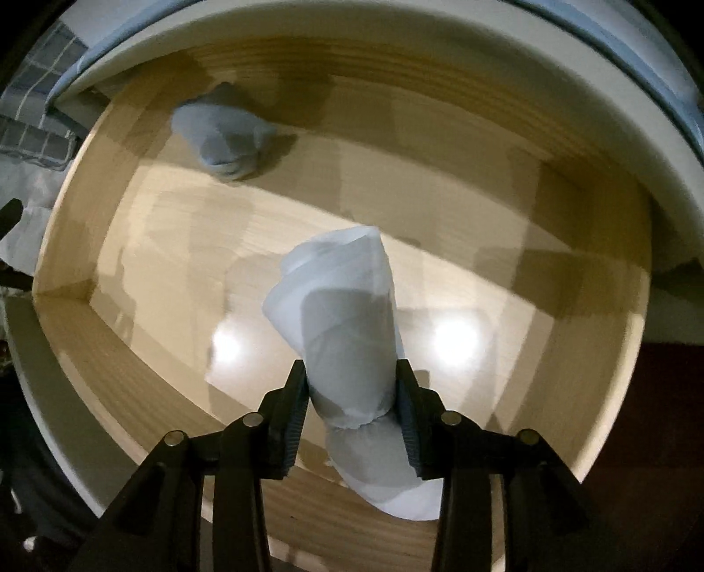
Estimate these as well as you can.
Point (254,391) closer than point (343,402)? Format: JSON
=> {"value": false}
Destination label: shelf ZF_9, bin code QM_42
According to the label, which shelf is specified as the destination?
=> The specified shelf is ZF_9.
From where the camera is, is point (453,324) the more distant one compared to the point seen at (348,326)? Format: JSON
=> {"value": true}
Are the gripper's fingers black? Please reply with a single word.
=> Yes
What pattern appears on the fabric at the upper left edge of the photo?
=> A checked pattern of light lines
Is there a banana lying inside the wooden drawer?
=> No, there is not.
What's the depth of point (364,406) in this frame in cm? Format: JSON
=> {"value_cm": 10.7}
